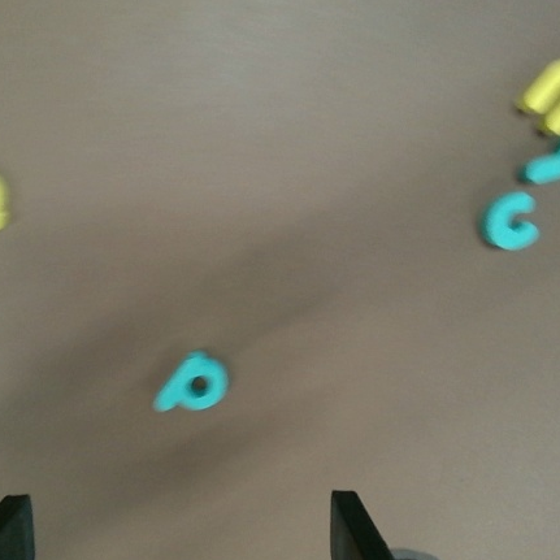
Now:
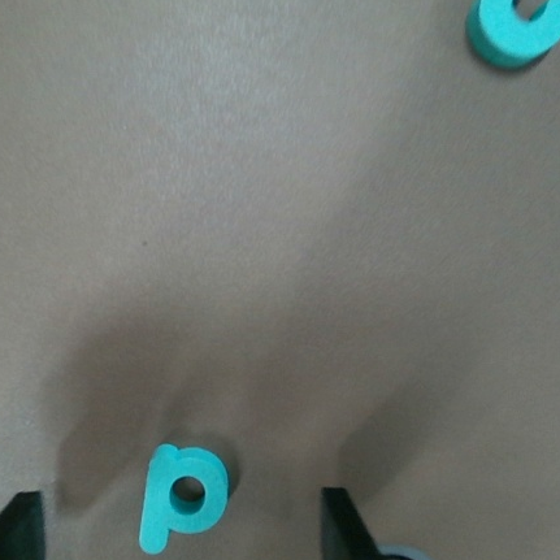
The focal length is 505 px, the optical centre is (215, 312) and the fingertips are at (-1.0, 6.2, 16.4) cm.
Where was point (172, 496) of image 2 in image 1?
[186, 385]
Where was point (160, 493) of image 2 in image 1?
[178, 382]
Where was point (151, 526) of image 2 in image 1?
[164, 399]
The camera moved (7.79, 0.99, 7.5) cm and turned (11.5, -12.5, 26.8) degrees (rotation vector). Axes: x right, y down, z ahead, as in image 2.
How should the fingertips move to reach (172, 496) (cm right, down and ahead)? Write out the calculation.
Match in image 1: (186, 385)
Lens distortion: small
Without the rotation = (186, 385) rotated by (-11.5, 12.5, -26.8) degrees = (358, 471)
Disparity in x = 358 - 172 = 186 px
Pixels from centre = 358 - 215 = 143 px
Depth = (focal length * move right - pixels from centre * move ahead) / disparity = (505 * 7.79 - 143 * 7.5) / 186 = (3933.95 - 1072.5) / 186 = 2861.45 / 186 = 15.4 cm
Right of the camera = (x - centre x) * depth / focal length = (172 - 215) * 15.4 / 505 = -1.3 cm
Down from the camera = (y - centre y) * depth / focal length = (496 - 312) * 15.4 / 505 = 5.6 cm
From the fingertips = (right, down, depth) - fingertips = (-1.3, 5.6, 15.4) - (-1.0, 6.2, 16.4) = (-0.3, -0.6, -1.0) cm
Between the fingers? yes
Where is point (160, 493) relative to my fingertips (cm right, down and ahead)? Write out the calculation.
Match in image 1: (178, 382)
Lens distortion: small
Without the rotation = (178, 382) rotated by (-11.5, 12.5, -26.8) degrees = (349, 472)
Disparity in x = 349 - 160 = 189 px
Pixels from centre = 349 - 215 = 134 px
Depth = (focal length * move right - pixels from centre * move ahead) / disparity = (505 * 7.79 - 134 * 7.5) / 189 = (3933.95 - 1005) / 189 = 2928.95 / 189 = 15.5 cm
Right of the camera = (x - centre x) * depth / focal length = (160 - 215) * 15.5 / 505 = -1.7 cm
Down from the camera = (y - centre y) * depth / focal length = (493 - 312) * 15.5 / 505 = 5.6 cm
From the fingertips = (right, down, depth) - fingertips = (-1.7, 5.6, 15.5) - (-1.0, 6.2, 16.4) = (-0.7, -0.6, -0.9) cm
Between the fingers? yes
